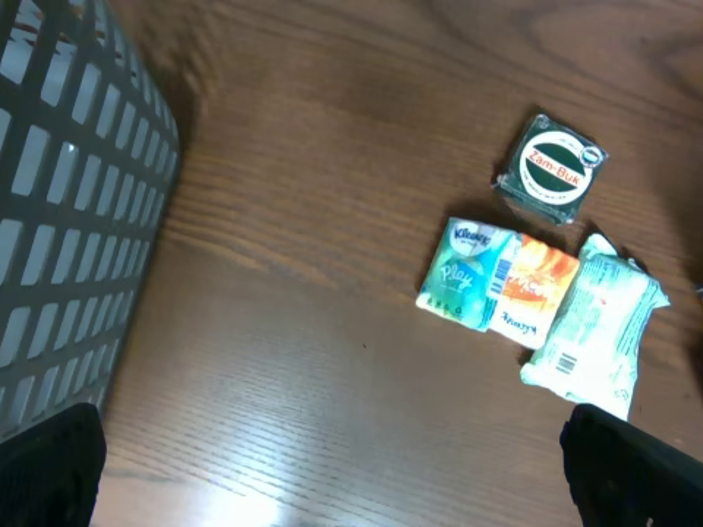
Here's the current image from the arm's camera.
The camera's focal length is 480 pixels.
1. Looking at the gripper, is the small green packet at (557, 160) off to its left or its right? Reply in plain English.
To line up with the small green packet at (557, 160), the gripper must shift right.
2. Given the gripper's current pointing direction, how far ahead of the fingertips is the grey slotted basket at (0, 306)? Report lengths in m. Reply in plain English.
The gripper's remaining advance to be level with the grey slotted basket at (0, 306) is 0.093 m.
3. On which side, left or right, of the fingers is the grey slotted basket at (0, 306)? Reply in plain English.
With the gripper as reference, the grey slotted basket at (0, 306) sits to the left.
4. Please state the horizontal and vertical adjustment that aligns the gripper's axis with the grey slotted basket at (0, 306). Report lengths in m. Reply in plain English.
To line the gripper up with the grey slotted basket at (0, 306) in its own frame, it should move 0.133 m to the left and 0.028 m down.
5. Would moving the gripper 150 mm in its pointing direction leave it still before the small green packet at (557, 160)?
Yes
